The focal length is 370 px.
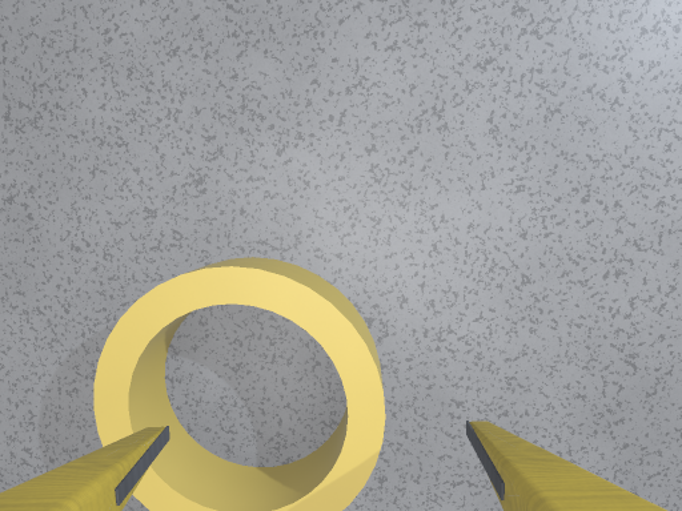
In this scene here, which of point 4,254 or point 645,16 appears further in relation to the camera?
point 4,254

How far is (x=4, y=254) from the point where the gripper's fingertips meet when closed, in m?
0.14

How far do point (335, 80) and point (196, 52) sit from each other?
5.2cm

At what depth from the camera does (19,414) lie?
0.16 metres

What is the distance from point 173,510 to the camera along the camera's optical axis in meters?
0.13

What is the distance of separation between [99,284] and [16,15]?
104 millimetres

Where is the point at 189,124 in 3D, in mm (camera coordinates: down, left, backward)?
(-49, 57, -140)

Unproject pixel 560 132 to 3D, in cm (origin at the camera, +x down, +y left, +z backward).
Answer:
(-4.4, -7.8, -13.3)

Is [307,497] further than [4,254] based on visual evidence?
No

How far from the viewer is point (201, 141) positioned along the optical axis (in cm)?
14.0

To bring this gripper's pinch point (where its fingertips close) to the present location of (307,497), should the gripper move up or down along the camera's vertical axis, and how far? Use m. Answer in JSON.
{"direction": "down", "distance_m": 0.033}

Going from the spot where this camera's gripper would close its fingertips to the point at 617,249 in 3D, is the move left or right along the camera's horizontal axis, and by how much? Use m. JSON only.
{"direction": "right", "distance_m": 0.109}

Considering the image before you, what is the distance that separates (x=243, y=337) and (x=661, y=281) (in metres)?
0.16

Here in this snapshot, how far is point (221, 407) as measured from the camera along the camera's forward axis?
0.15 meters

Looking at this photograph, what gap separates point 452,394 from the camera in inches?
5.78

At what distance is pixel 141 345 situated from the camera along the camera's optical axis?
4.94 inches

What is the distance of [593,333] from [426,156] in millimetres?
92

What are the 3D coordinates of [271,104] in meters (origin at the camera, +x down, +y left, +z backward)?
(-0.056, 0.026, -0.137)

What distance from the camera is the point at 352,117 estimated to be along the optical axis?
0.14m

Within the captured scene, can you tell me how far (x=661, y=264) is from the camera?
5.38 inches

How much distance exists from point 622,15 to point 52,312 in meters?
0.24

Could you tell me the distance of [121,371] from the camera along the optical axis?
0.417 ft

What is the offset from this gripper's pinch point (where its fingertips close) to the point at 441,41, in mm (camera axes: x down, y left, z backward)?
(-127, -43, -22)

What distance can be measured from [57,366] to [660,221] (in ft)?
0.79
